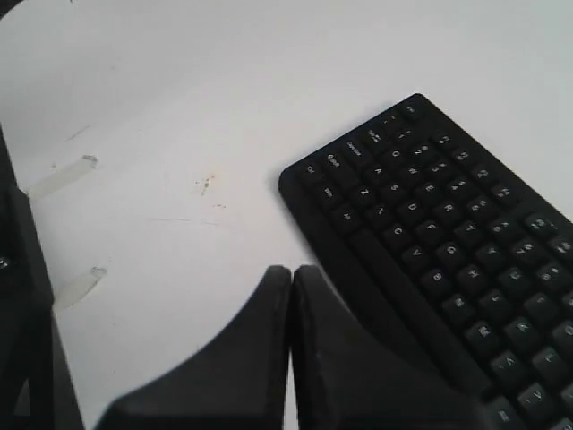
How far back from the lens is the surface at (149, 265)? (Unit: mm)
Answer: roughly 317 mm
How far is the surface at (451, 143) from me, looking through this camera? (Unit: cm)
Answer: roughly 32 cm
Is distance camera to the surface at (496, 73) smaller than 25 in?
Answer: yes
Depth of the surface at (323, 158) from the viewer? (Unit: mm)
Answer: roughly 334 mm
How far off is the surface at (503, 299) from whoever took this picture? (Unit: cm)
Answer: roughly 26 cm
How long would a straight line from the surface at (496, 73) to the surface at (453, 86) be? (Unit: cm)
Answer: roughly 4 cm
